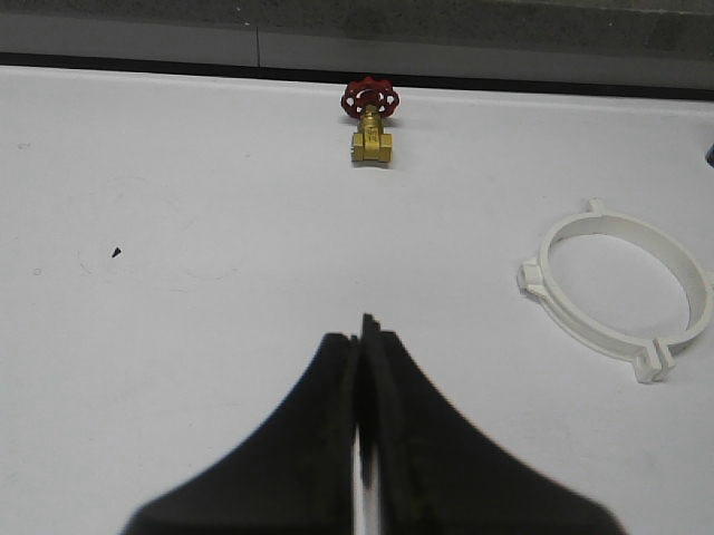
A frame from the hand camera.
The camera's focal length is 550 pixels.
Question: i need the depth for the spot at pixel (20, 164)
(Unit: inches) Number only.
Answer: 17.6

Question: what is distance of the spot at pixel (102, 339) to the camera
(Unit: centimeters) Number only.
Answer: 35.1

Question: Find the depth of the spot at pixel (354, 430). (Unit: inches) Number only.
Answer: 3.7

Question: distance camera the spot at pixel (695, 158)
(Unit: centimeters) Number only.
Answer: 51.8

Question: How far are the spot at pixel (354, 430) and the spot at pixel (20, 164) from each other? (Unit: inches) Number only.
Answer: 17.9

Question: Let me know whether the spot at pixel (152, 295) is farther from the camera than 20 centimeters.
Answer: yes

